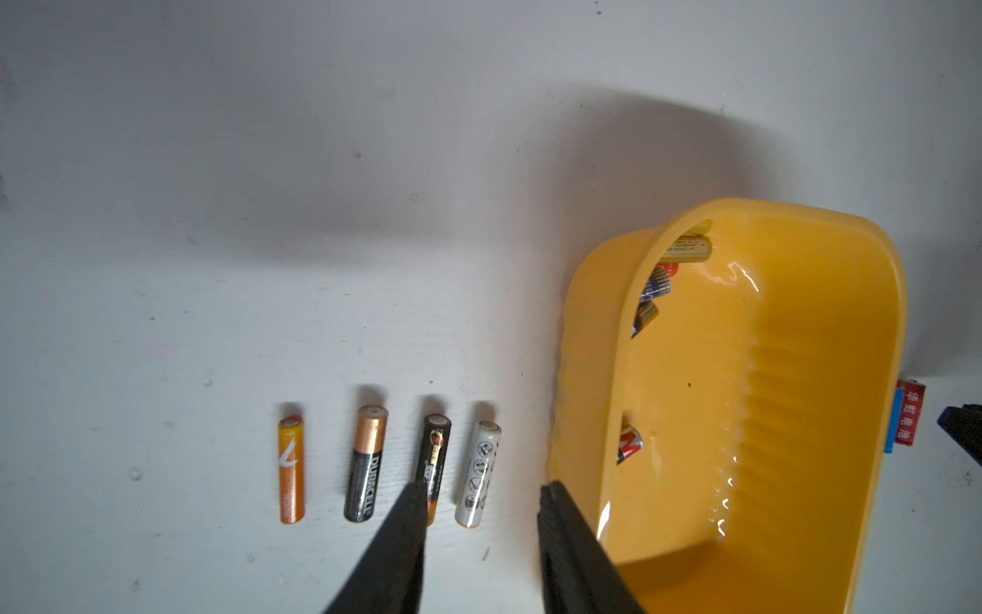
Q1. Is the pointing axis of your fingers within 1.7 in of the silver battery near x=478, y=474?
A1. No

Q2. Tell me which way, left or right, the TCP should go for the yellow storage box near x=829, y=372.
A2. Right

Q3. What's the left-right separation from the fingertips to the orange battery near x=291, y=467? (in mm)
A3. Left by 86 mm

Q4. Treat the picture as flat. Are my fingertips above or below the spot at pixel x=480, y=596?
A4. Above

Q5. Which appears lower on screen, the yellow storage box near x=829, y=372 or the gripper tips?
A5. The gripper tips

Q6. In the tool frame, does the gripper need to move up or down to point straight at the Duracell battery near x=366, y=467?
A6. Down

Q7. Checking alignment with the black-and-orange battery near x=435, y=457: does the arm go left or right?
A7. Left

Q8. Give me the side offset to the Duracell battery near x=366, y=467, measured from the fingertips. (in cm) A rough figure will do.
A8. Left by 5 cm

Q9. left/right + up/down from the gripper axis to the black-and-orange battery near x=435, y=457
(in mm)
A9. Left by 25 mm and down by 49 mm

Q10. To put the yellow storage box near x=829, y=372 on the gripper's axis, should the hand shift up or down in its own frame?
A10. Down

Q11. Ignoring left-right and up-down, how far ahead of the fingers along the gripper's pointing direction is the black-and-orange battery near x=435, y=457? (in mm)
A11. 53 mm

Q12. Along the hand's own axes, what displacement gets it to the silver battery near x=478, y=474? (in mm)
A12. Left by 4 mm, down by 62 mm and forward by 55 mm

